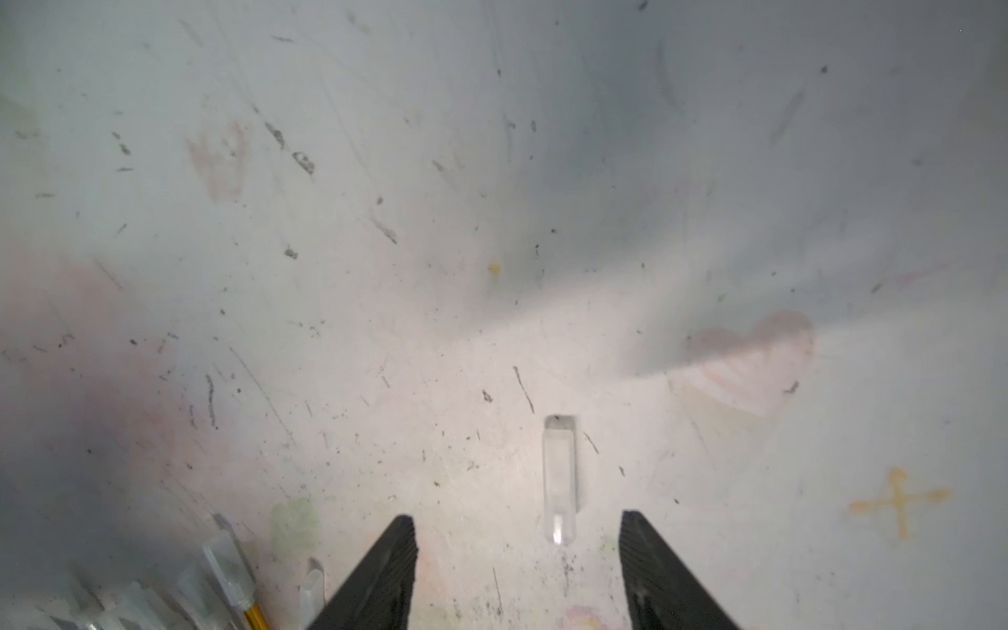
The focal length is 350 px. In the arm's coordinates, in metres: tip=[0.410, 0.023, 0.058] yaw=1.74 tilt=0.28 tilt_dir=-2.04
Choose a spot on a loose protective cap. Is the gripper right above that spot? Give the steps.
Loose protective cap: pixel (559, 479)
Going straight down, the gripper lands at: (537, 428)
Gap right in the picture ≈ 0.010 m
Gap up in the picture ≈ -0.021 m
Picture right, in the arm's axes = (cos(yaw), sin(yaw)) = (cos(1.74), sin(1.74)) = (-0.168, 0.986)
Picture up, in the arm's axes = (-sin(yaw), cos(yaw)) = (-0.986, -0.168)
Move = gap right × picture right + gap up × picture up = 0.010 × (-0.168, 0.986) + (-0.021) × (-0.986, -0.168) = (0.019, 0.013) m
Goal = tip + move = (0.410, 0.023) + (0.019, 0.013) = (0.429, 0.036) m
Distance to move = √(0.019² + 0.013²) = 0.023 m
Lined up (within 0.02 m)? 0.023 ≥ 0.02, so no
